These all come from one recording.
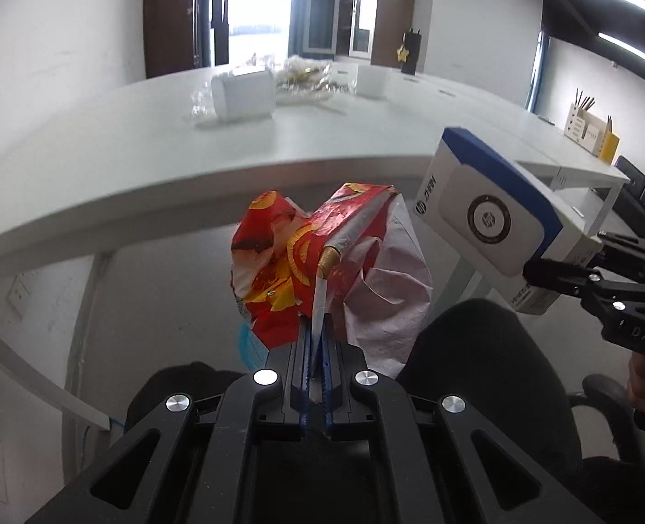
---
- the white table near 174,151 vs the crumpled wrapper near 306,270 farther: The white table.
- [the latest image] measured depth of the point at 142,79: 1602 mm.
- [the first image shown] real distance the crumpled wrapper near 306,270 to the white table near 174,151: 171 mm.
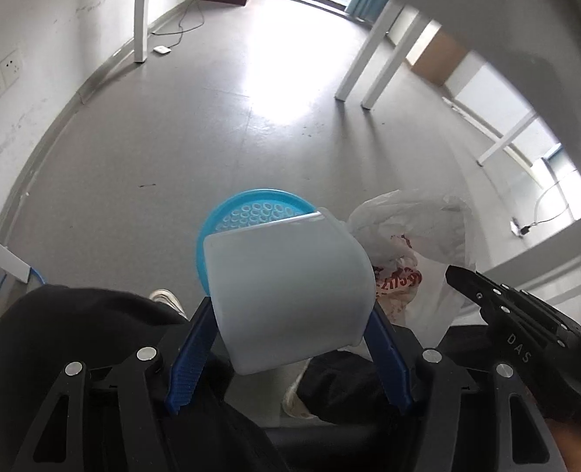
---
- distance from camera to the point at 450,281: 171 mm.
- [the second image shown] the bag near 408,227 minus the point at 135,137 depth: -592 mm.
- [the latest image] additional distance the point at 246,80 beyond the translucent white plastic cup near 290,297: 974 mm.
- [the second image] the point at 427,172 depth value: 1188 mm.
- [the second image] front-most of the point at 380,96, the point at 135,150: The point at 135,150.
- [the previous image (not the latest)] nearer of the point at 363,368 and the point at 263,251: The point at 363,368.
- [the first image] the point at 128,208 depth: 154 mm.
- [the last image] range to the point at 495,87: 1584 mm.
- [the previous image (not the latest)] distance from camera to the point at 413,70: 989 mm.
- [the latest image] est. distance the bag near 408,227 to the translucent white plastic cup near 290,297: 112 mm.
